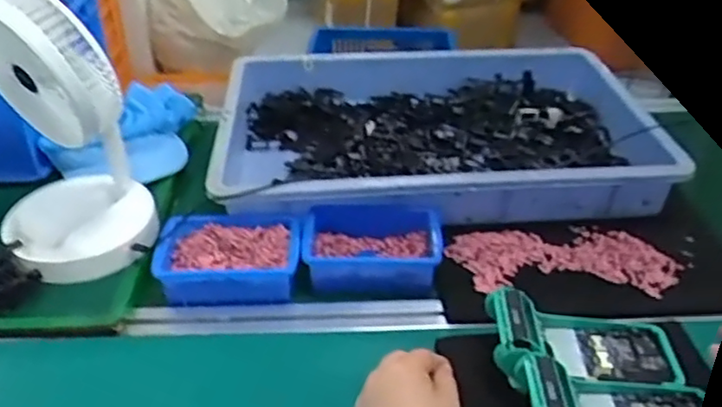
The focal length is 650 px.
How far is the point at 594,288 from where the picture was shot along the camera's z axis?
64.0cm

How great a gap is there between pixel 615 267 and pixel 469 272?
14.8 cm

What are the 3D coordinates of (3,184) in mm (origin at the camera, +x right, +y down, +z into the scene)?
(-457, -25, 823)

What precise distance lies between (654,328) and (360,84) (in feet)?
1.668

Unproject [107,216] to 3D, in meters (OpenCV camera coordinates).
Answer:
(-0.285, 0.014, 0.725)

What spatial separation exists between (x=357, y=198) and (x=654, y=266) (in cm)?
31.1

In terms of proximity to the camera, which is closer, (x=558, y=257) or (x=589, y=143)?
(x=558, y=257)

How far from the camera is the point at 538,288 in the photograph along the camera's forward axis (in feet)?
2.111

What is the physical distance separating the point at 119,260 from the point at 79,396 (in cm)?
15.4

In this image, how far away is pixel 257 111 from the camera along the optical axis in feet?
3.036

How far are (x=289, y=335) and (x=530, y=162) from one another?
14.13 inches

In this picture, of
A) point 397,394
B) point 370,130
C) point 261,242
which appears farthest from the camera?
point 370,130

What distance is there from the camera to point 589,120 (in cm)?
82.0

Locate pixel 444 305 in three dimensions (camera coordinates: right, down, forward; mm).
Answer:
(84, 102, 650)

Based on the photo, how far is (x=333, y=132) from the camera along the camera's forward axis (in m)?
0.873

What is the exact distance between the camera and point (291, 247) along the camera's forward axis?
2.246 ft

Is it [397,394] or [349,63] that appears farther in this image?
[349,63]

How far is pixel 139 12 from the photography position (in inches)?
64.81

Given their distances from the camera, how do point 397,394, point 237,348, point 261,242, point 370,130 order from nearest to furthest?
point 397,394 → point 237,348 → point 261,242 → point 370,130

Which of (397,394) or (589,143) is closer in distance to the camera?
(397,394)

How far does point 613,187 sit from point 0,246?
64.0 centimetres

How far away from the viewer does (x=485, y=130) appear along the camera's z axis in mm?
838

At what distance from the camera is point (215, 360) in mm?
614
